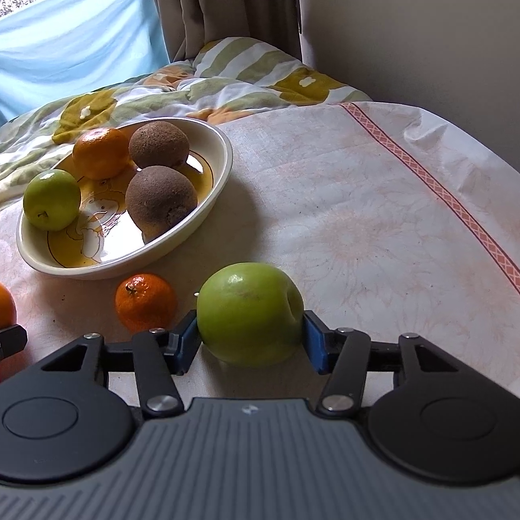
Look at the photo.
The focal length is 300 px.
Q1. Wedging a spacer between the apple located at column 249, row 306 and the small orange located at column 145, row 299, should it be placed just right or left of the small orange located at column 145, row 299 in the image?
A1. right

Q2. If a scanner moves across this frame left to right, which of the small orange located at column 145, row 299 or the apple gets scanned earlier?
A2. the small orange

